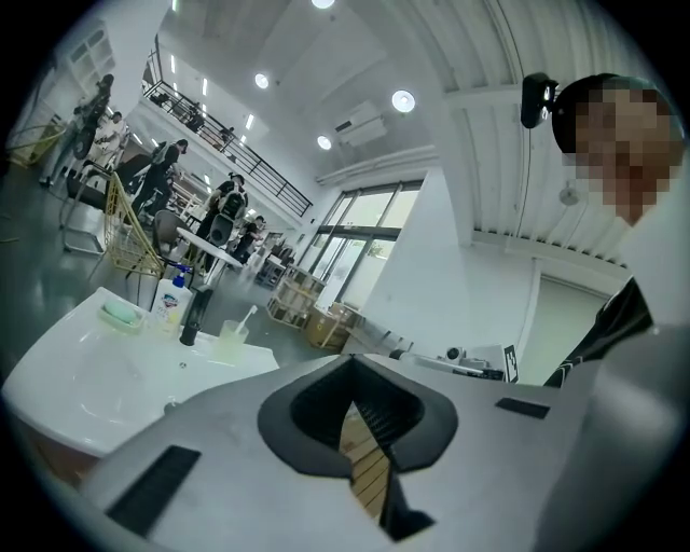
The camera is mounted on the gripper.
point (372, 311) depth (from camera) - 2.68 m.
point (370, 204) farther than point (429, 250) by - 2.12 m.
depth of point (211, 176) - 4.21 m.
